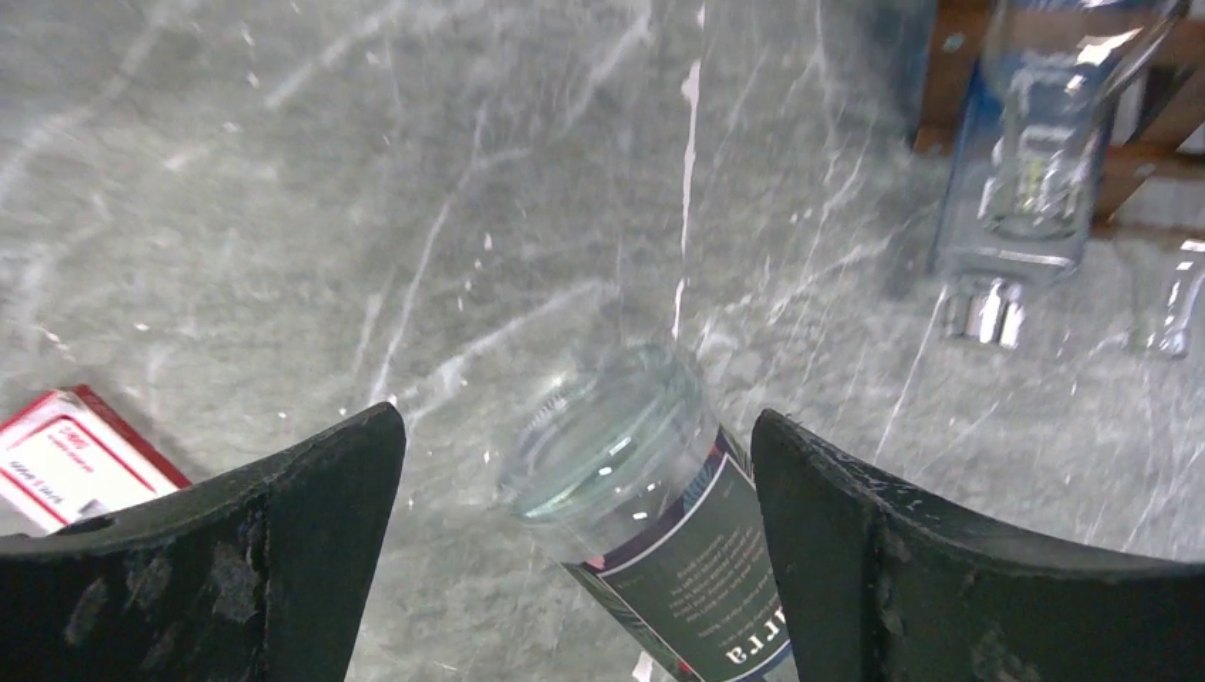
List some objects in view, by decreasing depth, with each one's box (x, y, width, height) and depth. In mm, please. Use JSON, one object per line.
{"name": "clear glass bottle", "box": [1114, 223, 91, 136], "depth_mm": 487}
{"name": "brown wooden rack", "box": [914, 0, 291, 239], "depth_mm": 289}
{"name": "clear glass bottle", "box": [932, 0, 255, 350], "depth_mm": 281}
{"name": "red and white box", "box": [0, 385, 189, 148], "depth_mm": 210}

